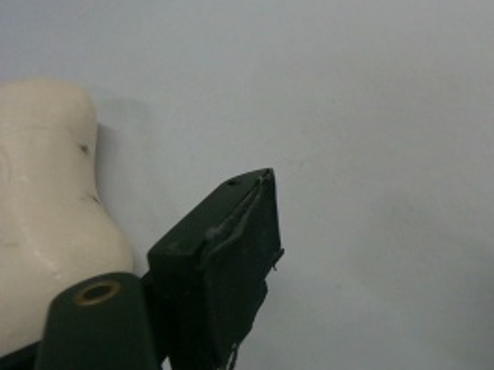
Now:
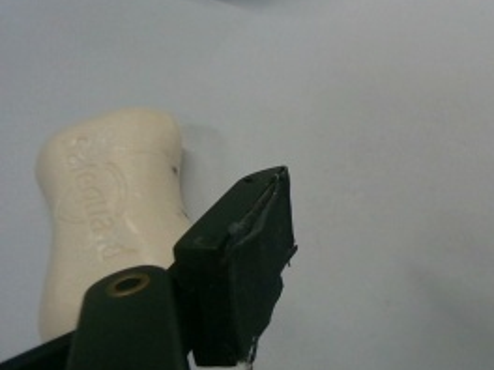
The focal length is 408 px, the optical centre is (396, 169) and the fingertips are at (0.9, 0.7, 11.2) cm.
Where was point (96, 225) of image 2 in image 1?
out of view
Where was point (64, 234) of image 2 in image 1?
out of view
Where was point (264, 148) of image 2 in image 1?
[201, 124]
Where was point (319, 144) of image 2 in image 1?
[266, 119]
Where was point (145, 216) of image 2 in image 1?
[33, 203]
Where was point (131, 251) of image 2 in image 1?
[12, 245]
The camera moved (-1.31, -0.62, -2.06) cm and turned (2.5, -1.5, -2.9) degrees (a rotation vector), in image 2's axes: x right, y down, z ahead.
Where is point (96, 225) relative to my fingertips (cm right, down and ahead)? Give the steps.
Same point in image 1: out of view, so can't triangulate
Depth ≈ 12.6 cm
Right of the camera = (x - centre x) · depth / focal length = (96 - 396) · 12.6 / 408 = -9.3 cm
Down from the camera = (y - centre y) · depth / focal length = (225 - 169) · 12.6 / 408 = 1.7 cm
From the fingertips = (right, down, depth) - fingertips = (-9.3, 1.7, 12.6) - (0.9, 0.7, 11.2) = (-10.2, 1.0, 1.4) cm
Between the fingers? no
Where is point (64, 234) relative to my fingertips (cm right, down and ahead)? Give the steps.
Same point in image 1: out of view, so can't triangulate
Depth ≈ 12.5 cm
Right of the camera = (x - centre x) · depth / focal length = (64 - 396) · 12.5 / 408 = -10.2 cm
Down from the camera = (y - centre y) · depth / focal length = (234 - 169) · 12.5 / 408 = 2.0 cm
From the fingertips = (right, down, depth) - fingertips = (-10.2, 2.0, 12.5) - (0.9, 0.7, 11.2) = (-11.1, 1.3, 1.3) cm
Between the fingers? no
